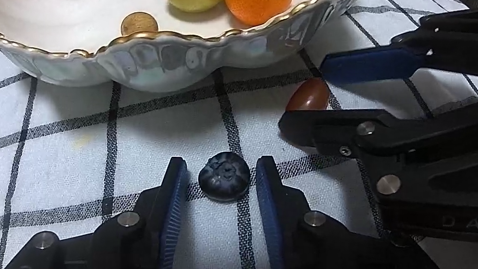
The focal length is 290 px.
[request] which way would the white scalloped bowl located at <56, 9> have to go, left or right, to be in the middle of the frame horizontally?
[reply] right
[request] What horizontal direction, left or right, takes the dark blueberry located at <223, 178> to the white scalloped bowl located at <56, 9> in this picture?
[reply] left
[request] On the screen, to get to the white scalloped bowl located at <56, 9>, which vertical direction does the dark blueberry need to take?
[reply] up
